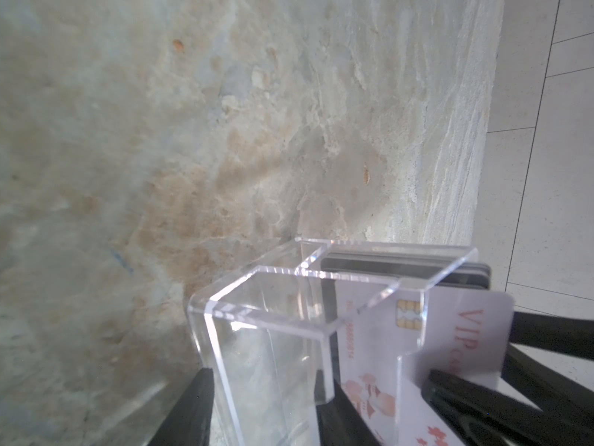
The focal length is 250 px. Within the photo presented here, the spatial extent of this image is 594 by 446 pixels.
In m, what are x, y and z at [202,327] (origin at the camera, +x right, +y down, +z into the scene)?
(-0.035, 0.036, 0.086)

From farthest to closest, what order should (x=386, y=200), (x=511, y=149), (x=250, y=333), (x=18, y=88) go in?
(x=511, y=149) > (x=386, y=200) > (x=250, y=333) > (x=18, y=88)

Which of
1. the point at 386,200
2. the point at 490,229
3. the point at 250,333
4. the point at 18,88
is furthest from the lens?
the point at 490,229

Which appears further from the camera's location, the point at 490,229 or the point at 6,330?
the point at 490,229

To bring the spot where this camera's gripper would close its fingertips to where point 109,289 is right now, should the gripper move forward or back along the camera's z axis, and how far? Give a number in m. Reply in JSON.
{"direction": "back", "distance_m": 0.027}

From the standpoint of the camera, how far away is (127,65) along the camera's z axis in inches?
2.49

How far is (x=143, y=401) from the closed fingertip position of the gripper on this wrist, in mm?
40

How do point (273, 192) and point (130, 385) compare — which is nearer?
point (130, 385)

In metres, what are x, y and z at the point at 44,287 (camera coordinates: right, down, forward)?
(-0.062, 0.015, 0.053)

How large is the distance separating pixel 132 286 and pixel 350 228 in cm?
12.3

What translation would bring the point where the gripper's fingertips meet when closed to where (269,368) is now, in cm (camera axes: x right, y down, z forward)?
(0.0, 1.0, 2.5)

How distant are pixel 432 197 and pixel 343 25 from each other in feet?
0.617

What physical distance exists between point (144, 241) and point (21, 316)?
1.25 inches

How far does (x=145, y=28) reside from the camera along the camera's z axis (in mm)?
66

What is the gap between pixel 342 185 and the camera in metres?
0.148

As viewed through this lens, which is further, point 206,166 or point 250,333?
point 250,333

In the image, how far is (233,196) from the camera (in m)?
0.092

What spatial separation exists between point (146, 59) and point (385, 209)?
0.555 feet

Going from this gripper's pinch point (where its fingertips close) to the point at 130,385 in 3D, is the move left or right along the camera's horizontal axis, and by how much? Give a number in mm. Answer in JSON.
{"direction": "left", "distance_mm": 38}

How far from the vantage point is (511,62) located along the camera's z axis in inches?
18.23

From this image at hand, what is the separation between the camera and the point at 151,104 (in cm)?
6.8

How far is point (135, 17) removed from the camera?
0.210ft

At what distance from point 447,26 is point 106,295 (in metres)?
0.304

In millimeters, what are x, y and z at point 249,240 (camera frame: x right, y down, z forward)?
(-20, 7, 100)

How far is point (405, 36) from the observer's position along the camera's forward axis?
184 mm

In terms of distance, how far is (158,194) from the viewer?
7.2 centimetres

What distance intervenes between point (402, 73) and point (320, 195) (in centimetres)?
11.5
